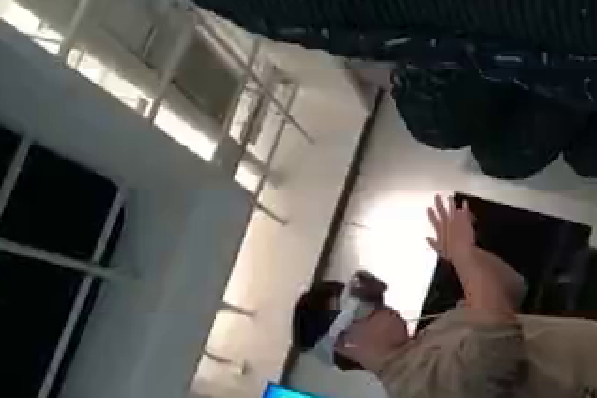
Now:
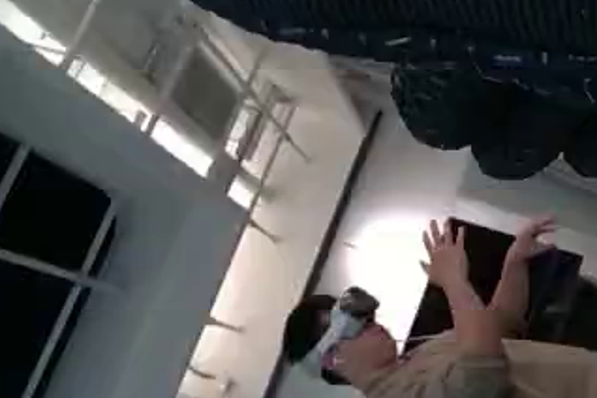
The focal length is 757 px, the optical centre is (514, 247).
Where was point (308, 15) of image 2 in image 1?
on the gripper
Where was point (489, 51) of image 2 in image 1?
on the gripper
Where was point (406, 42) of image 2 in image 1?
on the gripper
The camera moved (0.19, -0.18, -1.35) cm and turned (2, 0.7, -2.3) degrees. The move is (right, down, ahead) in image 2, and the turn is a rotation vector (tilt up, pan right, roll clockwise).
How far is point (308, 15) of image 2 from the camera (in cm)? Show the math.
In image 1: it moves with the camera, so can't triangulate
Depth: about 8.2 cm
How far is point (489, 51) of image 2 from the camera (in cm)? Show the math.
In image 1: it moves with the camera, so can't triangulate
Depth: about 7.8 cm
